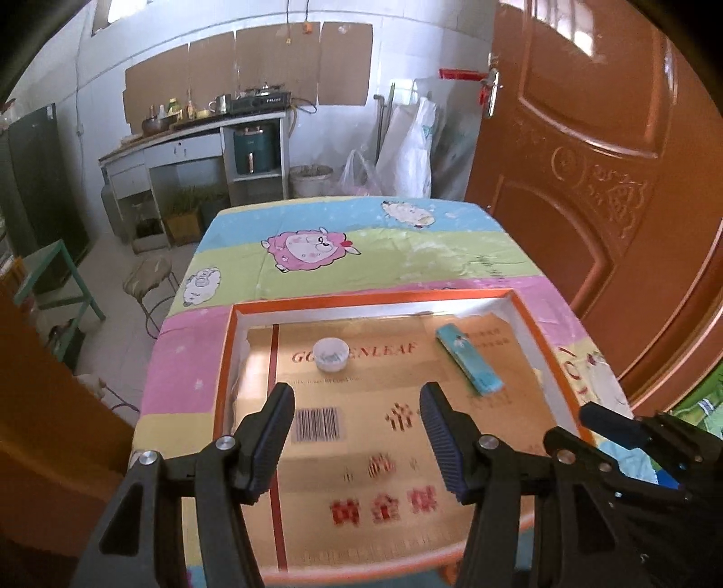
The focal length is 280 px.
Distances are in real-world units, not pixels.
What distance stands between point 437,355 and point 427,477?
11.3 cm

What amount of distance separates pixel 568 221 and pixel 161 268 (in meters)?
1.399

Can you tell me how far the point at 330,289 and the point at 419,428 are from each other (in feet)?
0.595

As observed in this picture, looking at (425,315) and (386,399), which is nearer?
(386,399)

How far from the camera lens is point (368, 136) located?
1639 millimetres

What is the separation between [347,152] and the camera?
1.701 meters

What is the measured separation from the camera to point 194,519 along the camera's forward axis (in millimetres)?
135

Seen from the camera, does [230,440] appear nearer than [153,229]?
Yes

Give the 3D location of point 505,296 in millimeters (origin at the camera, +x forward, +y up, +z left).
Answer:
(287, 22, -167)

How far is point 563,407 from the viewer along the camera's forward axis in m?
0.200

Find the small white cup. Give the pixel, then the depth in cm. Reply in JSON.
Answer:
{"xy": [331, 355], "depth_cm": 23.4}

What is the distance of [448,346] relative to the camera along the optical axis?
250mm

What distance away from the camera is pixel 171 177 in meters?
1.324

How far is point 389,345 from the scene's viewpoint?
0.257 meters

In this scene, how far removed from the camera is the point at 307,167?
65.68 inches

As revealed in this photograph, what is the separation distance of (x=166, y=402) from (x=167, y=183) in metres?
1.793

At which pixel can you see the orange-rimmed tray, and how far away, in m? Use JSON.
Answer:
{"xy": [228, 358], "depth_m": 0.213}

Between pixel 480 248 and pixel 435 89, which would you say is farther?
pixel 435 89

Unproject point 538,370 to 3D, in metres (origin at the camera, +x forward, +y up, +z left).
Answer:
(0.238, -0.056, -0.184)
